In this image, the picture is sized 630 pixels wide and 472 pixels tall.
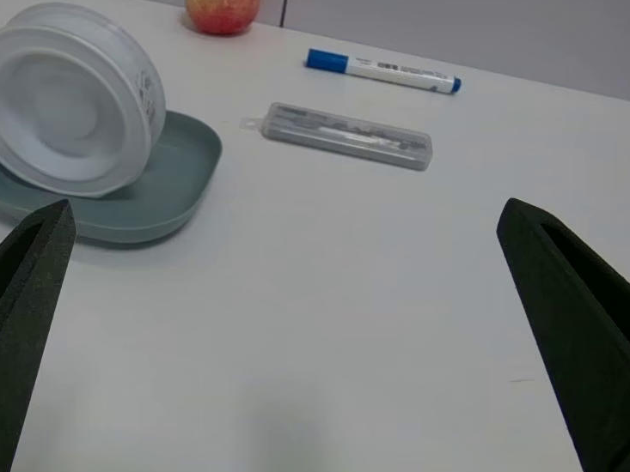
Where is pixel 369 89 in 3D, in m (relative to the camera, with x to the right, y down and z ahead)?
(0.049, -0.138, 0.538)

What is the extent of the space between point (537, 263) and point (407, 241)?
0.258 m

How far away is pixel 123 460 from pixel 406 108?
39.9cm

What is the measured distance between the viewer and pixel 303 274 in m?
0.324

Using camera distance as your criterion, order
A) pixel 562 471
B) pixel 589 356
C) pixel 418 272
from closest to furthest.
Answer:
pixel 589 356 < pixel 562 471 < pixel 418 272

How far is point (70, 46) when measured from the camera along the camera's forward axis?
0.855 feet

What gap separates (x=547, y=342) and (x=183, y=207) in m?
0.266

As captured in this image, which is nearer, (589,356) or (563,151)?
(589,356)

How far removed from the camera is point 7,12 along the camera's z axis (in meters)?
0.524

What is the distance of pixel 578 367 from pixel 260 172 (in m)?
0.317

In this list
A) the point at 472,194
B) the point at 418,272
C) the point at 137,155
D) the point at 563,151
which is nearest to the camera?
the point at 137,155

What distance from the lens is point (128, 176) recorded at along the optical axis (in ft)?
1.024

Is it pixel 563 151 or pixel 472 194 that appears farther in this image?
pixel 563 151

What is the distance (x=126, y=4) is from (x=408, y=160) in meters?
0.380

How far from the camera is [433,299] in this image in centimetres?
33.1

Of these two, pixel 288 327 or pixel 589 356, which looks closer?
pixel 589 356

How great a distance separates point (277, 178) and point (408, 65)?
28.0 cm

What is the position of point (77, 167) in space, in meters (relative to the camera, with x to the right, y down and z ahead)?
(-0.140, -0.041, 0.314)

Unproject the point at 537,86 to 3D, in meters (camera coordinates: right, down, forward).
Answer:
(0.230, -0.157, 0.622)

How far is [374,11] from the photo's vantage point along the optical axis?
0.601 meters

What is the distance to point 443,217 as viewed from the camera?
1.303ft

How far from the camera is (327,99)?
506mm

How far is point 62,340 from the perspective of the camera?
0.828 ft
